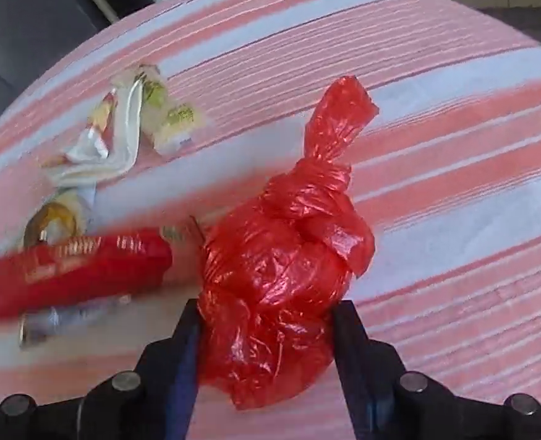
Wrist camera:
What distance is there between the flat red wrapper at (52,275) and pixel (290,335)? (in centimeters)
about 9.6 centimeters
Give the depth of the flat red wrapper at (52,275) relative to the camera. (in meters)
about 0.133 meters
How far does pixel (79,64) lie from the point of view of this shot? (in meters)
about 0.327 meters
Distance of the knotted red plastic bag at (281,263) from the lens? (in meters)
about 0.119 meters
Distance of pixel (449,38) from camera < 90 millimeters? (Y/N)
N
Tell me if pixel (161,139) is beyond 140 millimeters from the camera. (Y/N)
Y
